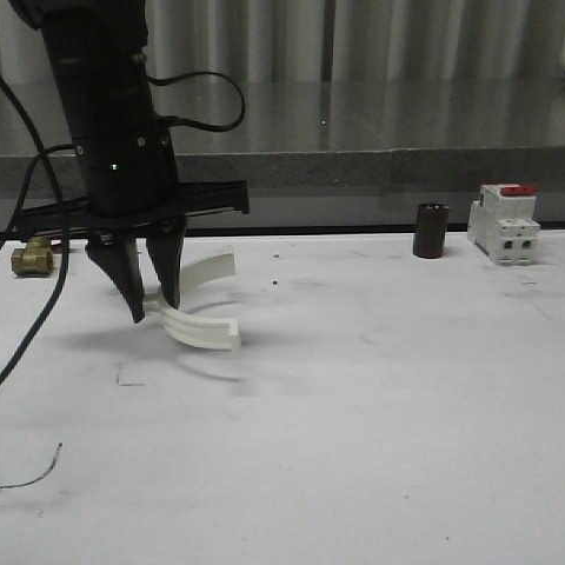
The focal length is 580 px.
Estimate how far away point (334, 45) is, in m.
1.195
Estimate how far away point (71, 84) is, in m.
0.349
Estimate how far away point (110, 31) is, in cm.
33.1
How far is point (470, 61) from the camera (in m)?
1.274
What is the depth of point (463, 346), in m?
0.444
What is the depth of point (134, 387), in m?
0.400
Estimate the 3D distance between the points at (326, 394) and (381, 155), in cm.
32.3
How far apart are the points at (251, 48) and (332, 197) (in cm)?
66.7
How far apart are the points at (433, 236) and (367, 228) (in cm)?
9.7
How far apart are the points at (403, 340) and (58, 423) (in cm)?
25.9
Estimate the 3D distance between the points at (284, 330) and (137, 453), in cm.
17.3
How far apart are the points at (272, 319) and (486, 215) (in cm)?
25.8
